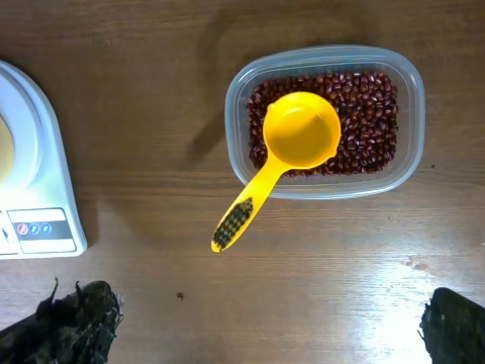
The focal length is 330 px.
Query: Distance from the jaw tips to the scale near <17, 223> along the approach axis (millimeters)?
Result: about 238 millimeters
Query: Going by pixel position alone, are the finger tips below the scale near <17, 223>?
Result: yes
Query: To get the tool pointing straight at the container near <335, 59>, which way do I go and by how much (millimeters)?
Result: right by 47 millimeters; up by 52 millimeters
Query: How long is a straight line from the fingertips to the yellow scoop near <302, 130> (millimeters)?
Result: about 199 millimeters
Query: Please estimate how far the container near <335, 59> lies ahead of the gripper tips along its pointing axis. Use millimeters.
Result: about 200 millimeters
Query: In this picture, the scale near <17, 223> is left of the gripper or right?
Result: left
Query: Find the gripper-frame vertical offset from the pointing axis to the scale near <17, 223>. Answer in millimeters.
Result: down by 124 millimeters
